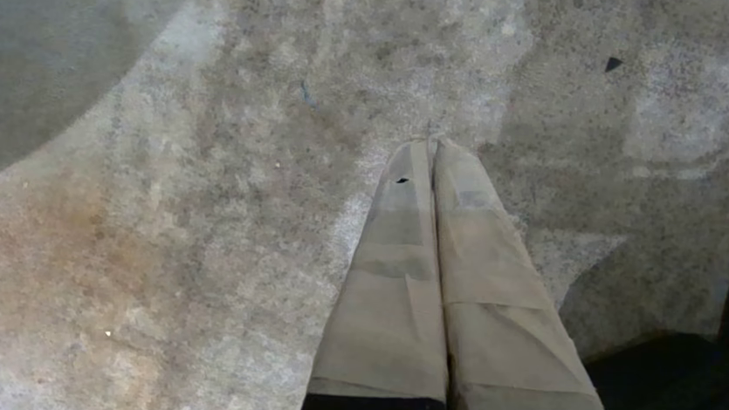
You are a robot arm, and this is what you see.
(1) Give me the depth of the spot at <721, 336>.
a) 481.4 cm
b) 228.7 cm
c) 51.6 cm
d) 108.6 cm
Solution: c)
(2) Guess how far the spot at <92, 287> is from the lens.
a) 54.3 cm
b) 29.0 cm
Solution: a)
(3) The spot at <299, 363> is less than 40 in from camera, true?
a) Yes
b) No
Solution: a)
